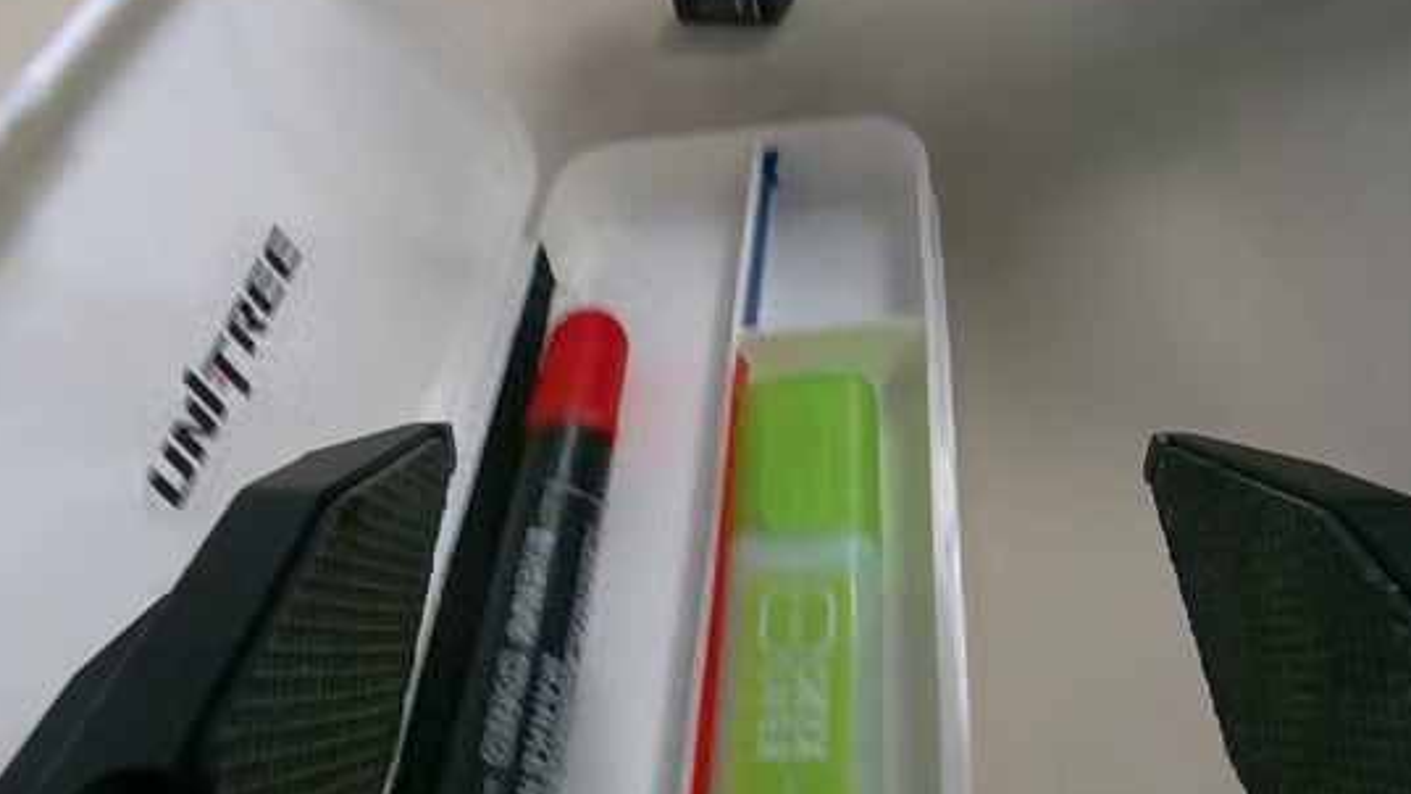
Query: narrower than 13 millimetres, the lid located at column 807, row 443?
A: Yes
B: No
Result: B
Query: What's the length of the vector from the red cap located at column 582, row 382 to the lid located at column 807, row 443?
A: 25 millimetres
B: 44 millimetres
Result: B
Query: Width across the red cap located at column 582, row 382, please. A rough figure will do.
Result: 15 millimetres.
Query: At what distance from the camera does the red cap located at column 582, row 382 appear?
A: 112 millimetres
B: 194 millimetres
Result: B
Query: Checking: how far is the lid located at column 807, row 443 from my camera right now?
A: 183 millimetres
B: 316 millimetres
Result: A
